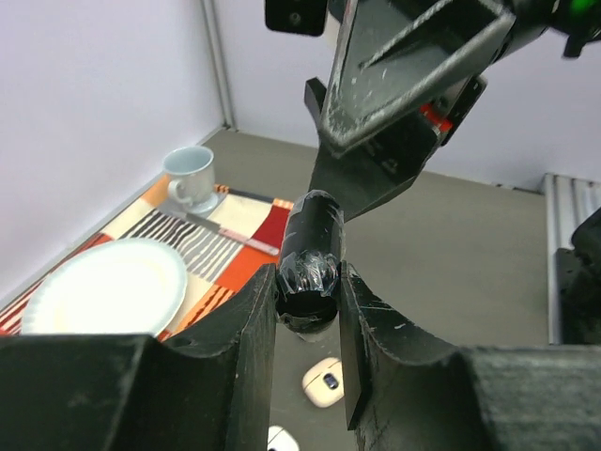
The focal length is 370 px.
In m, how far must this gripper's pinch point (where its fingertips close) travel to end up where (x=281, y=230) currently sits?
0.462

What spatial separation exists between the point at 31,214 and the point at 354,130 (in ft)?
2.037

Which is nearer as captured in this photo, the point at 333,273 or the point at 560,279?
the point at 333,273

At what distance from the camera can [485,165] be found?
29.42 inches

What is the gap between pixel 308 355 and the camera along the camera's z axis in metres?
0.455

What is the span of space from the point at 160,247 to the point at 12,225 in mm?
224

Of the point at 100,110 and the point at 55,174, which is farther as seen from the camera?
the point at 100,110

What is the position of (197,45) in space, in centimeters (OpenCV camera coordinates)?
(-23.4, -39.2, 79.2)

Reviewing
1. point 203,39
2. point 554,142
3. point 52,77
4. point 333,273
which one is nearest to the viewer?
point 333,273

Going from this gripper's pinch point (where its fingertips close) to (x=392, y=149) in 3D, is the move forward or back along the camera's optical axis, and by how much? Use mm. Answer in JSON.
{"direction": "forward", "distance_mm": 74}

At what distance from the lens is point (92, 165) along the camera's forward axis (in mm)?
638

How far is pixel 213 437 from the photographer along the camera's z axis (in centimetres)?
5.9

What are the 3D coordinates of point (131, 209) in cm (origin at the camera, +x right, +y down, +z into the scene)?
(-30.7, -3.0, 64.7)

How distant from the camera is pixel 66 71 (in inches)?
21.87

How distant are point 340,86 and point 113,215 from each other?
66.8 centimetres

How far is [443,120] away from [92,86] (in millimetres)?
614

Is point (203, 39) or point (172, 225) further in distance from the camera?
point (203, 39)

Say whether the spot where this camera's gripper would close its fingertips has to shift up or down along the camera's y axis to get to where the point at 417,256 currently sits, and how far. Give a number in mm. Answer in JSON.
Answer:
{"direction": "down", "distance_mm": 27}

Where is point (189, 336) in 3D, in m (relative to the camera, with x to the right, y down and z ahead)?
(-0.025, 0.024, 0.078)

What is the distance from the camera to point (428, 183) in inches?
27.63

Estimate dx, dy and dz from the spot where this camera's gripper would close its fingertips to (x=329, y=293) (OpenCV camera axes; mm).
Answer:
(7, 4, -26)

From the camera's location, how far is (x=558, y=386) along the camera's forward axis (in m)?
0.031

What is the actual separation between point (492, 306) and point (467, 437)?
53.0 centimetres

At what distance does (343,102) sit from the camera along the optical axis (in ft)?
0.426

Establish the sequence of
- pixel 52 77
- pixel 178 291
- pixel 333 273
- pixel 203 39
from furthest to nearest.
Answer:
pixel 203 39
pixel 52 77
pixel 178 291
pixel 333 273

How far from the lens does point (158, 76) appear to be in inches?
28.26

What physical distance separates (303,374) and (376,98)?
1.248 ft
